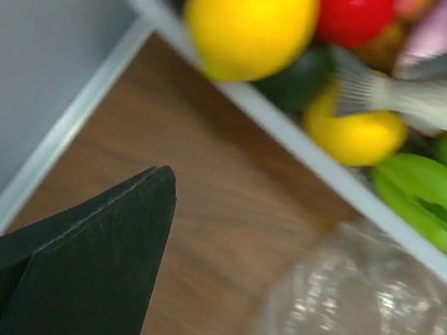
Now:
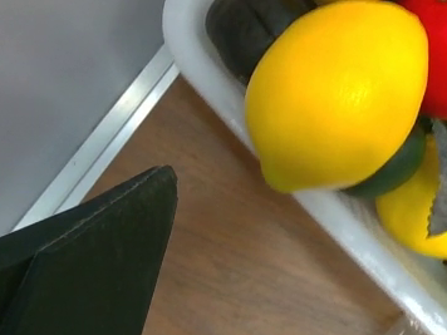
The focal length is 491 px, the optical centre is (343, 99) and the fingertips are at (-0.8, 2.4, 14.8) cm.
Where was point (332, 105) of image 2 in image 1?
[245, 10]
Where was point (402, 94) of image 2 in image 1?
[296, 7]
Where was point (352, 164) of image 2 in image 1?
[265, 57]
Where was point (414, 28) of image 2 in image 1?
out of view
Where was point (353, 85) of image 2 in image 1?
[259, 0]
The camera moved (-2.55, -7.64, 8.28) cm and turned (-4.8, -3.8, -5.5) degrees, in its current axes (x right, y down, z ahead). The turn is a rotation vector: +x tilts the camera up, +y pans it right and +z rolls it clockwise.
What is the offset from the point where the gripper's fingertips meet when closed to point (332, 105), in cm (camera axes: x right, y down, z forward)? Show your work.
Same point in image 1: (245, 10)
Lens distortion: small
Without the rotation = (245, 10) rotated by (4.8, 3.8, 5.5) degrees = (288, -40)
Disparity in y = -40 - 105 = -145 px
Pixels from centre = -40 - 99 = -139 px
Depth = (focal length * move down - pixels from centre * move ahead) / disparity = (491 * (-7.64) - (-139) * 8.28) / (-145) = (-3751.24 - (-1150.92)) / (-145) = -2600.32 / (-145) = 17.9 cm
Right of the camera = (x - centre x) * depth / focal length = (332 - 343) * 17.9 / 491 = -0.4 cm
Down from the camera = (y - centre y) * depth / focal length = (105 - 99) * 17.9 / 491 = 0.2 cm
Offset = (right, down, depth) - fingertips = (-0.4, 0.2, 17.9) - (-0.8, 2.4, 14.8) = (0.4, -2.2, 3.1) cm
Between the fingers? no
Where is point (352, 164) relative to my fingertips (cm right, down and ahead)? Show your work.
Same point in image 1: (265, 57)
Lens distortion: small
Without the rotation = (265, 57) rotated by (4.8, 3.8, 5.5) degrees = (304, 10)
Disparity in y = 10 - 164 = -154 px
Pixels from centre = 10 - 99 = -89 px
Depth = (focal length * move down - pixels from centre * move ahead) / disparity = (491 * (-7.64) - (-89) * 8.28) / (-154) = (-3751.24 - (-736.92)) / (-154) = -3014.32 / (-154) = 19.6 cm
Right of the camera = (x - centre x) * depth / focal length = (352 - 343) * 19.6 / 491 = 0.4 cm
Down from the camera = (y - centre y) * depth / focal length = (164 - 99) * 19.6 / 491 = 2.6 cm
Offset = (right, down, depth) - fingertips = (0.4, 2.6, 19.6) - (-0.8, 2.4, 14.8) = (1.2, 0.2, 4.8) cm
Between the fingers? no
